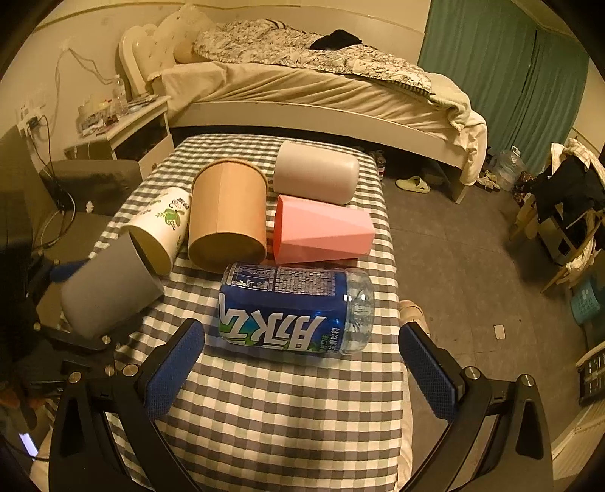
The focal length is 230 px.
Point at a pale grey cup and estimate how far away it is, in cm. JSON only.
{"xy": [314, 172], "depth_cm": 26.5}
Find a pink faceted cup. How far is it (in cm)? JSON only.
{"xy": [321, 231], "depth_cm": 20.9}
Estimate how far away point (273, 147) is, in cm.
39.3
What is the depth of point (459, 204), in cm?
129.7
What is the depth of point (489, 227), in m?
1.201
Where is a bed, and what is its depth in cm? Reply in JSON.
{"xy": [303, 87], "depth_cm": 90.1}
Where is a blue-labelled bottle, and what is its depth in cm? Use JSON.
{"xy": [295, 310], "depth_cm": 14.8}
